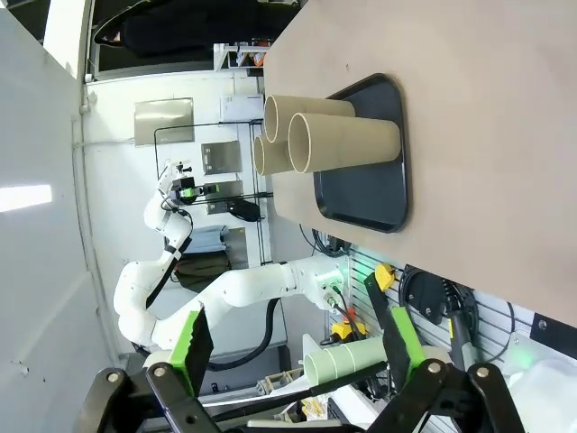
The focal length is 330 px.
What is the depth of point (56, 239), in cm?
274.4
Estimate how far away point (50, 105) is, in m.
2.633
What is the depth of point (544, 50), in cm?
21.9
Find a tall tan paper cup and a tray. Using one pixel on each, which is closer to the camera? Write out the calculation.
Tall tan paper cup: pixel (325, 142), depth ≈ 42.0 cm
Tray: pixel (365, 196), depth ≈ 59.2 cm
Compare the depths: 42.0 < 59.2
Closer to the camera: tall tan paper cup
